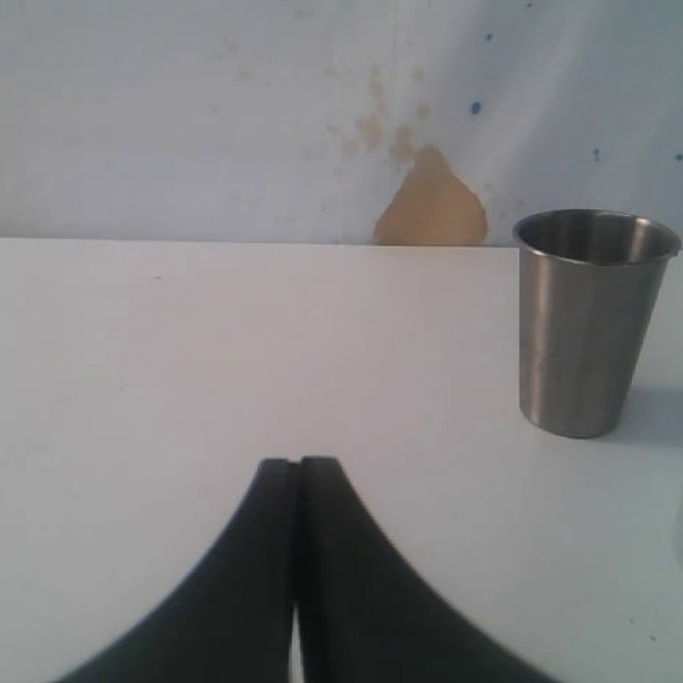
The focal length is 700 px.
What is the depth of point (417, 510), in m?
0.383
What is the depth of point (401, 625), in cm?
7.0
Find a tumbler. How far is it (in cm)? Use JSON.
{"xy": [592, 322], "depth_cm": 38.2}
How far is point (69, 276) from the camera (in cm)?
67.5
